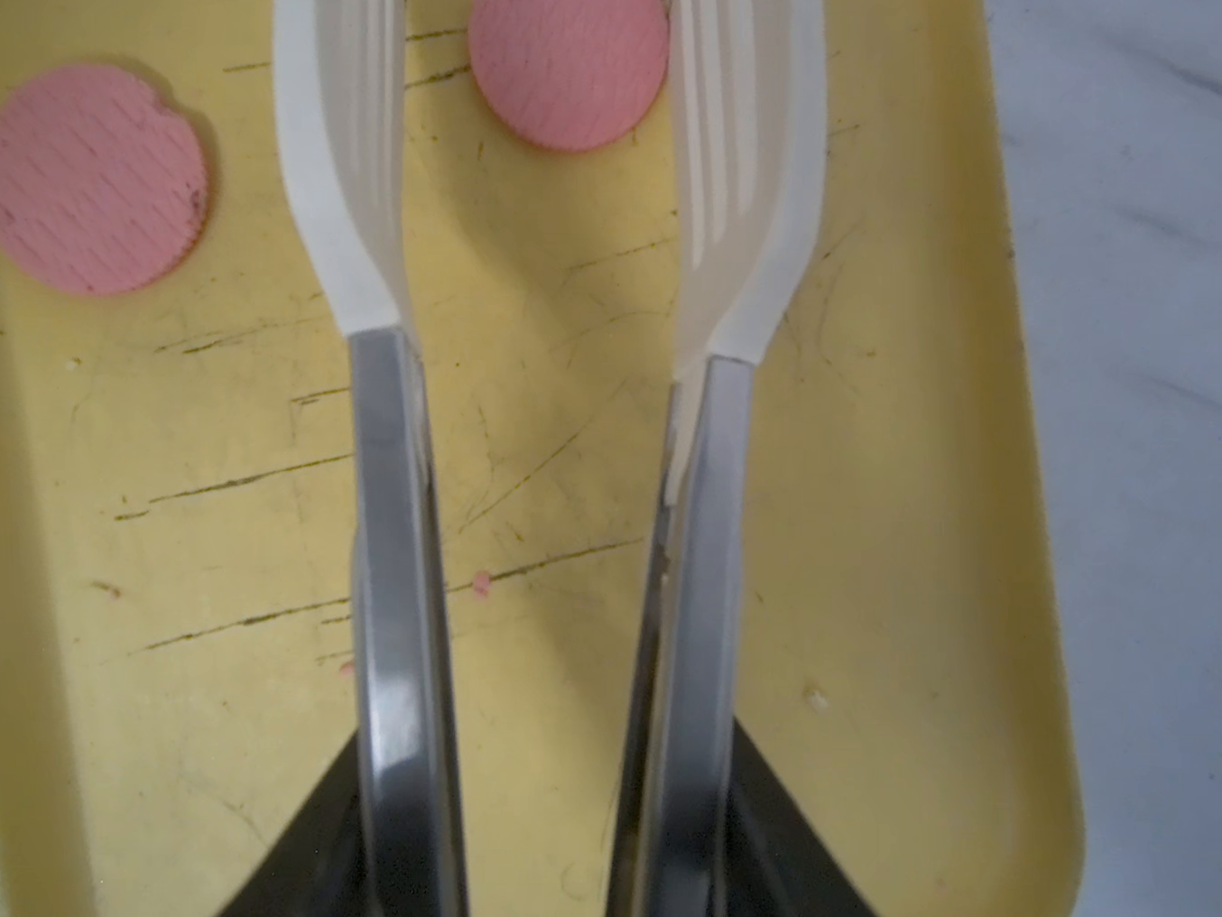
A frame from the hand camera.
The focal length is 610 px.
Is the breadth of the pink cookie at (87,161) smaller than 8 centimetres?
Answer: yes
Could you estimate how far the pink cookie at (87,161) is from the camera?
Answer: 11.8 centimetres
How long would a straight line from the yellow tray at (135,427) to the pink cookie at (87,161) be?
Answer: 4.9 centimetres
